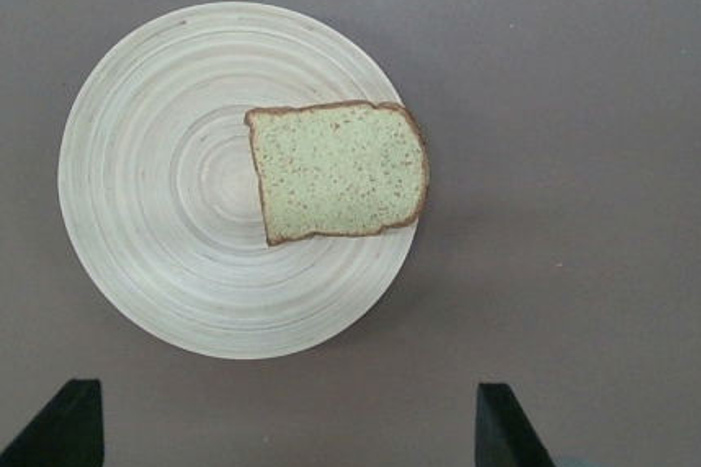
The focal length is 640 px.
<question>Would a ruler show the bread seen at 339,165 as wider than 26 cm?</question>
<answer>no</answer>
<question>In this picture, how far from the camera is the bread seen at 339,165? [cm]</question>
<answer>50.9 cm</answer>
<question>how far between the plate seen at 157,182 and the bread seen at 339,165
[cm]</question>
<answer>16.2 cm</answer>
